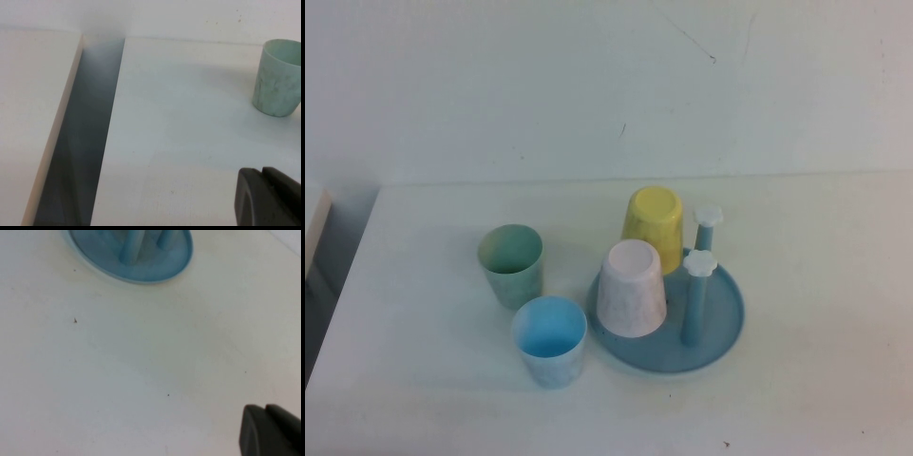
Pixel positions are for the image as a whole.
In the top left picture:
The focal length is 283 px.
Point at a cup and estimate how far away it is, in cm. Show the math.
Location: (278, 78)
Opposite edges: (273, 115), (288, 39)
Apparent size = √((288 - 273)² + (115 - 39)²) = 77 px
Physical size ≈ 10.8 cm
Distance from the camera = focal length × physical size / apparent size = 283 × 10.8 / 77 = 39.7 cm
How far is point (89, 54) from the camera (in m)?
0.616
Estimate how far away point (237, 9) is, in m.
0.552
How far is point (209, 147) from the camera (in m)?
0.352
